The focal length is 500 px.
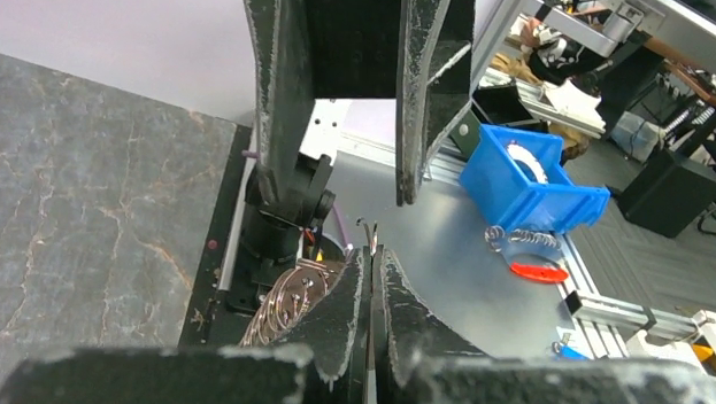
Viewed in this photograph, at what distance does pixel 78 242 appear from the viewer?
1.692ft

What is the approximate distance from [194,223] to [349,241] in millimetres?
199

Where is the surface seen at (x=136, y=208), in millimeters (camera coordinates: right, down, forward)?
(-252, 7, 576)

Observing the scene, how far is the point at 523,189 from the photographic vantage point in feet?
2.476

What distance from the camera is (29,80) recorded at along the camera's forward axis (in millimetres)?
666

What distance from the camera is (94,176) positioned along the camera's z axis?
23.18 inches

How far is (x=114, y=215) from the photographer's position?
0.556 m

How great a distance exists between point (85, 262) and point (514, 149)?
0.677 metres

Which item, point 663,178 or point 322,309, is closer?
point 322,309

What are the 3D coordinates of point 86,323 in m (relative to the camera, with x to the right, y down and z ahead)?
(-0.245, 0.110, 0.457)

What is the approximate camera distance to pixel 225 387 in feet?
0.106

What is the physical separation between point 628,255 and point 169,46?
2635mm

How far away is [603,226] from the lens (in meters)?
2.782

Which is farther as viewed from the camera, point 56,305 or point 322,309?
point 56,305

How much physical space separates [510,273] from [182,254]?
0.473 metres

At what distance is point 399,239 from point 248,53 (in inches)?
14.18

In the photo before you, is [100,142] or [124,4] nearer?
[100,142]

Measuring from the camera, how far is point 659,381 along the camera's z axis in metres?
0.031

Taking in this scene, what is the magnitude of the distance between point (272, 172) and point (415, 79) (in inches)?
1.94

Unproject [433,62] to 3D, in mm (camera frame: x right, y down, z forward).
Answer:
(26, -49, 171)

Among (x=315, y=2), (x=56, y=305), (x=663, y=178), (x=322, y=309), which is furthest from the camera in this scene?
(x=663, y=178)

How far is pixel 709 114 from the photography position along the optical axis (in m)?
3.311

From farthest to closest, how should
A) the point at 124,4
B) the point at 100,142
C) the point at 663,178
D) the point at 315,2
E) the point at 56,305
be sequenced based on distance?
1. the point at 663,178
2. the point at 124,4
3. the point at 100,142
4. the point at 56,305
5. the point at 315,2
